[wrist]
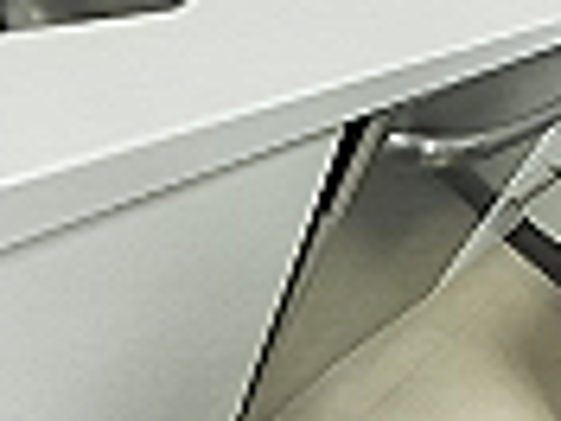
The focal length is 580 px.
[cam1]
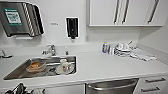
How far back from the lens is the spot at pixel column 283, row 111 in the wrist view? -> 38 cm.
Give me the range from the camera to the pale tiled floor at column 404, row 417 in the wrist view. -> 121 cm.
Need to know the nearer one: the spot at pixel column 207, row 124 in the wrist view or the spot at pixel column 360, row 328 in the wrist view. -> The spot at pixel column 207, row 124 in the wrist view.
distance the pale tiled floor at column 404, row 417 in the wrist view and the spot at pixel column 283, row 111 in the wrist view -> 101 cm.
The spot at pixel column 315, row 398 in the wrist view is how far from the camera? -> 120 cm.
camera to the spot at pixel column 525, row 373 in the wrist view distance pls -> 135 cm.
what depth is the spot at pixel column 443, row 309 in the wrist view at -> 145 cm.
